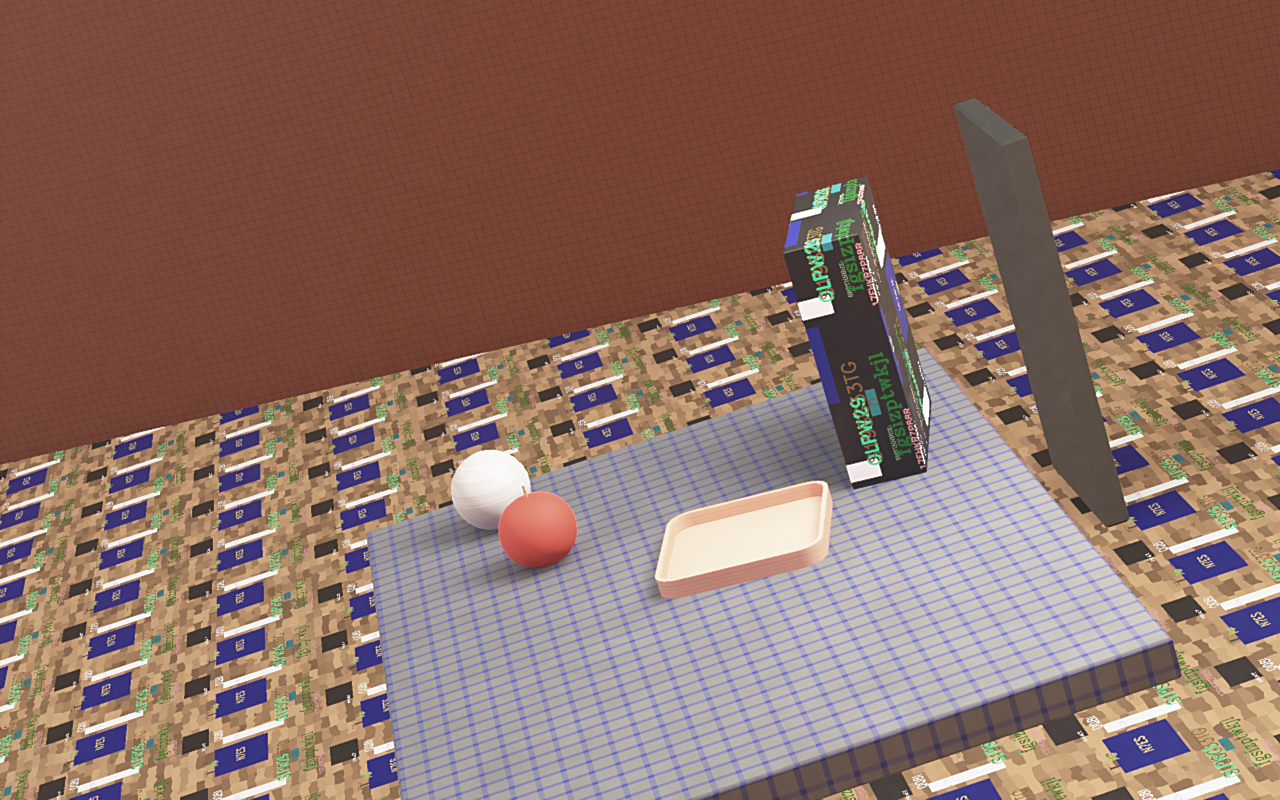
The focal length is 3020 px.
Prompt: I want to know how far the box near (859, 333) is from the camera. I need it in m. Tell me briefly.
Response: Around 2.3 m.

Prompt: Check whether the distance from the camera to the tray near (745, 540) is below 1 m.
Response: no

Prompt: Say which is nearer to the lens: the ball near (487, 487) or the spot at pixel (333, 617). Answer in a sentence.
Response: The ball near (487, 487) is closest.

Prompt: What depth does the camera see the spot at pixel (274, 136) at, in m? Tell me briefly.
Response: Maybe 5.3 m.

Prompt: what depth is the spot at pixel (917, 685) at
I need it in m. Tell me briefly.
Response: Somewhere near 2.0 m.

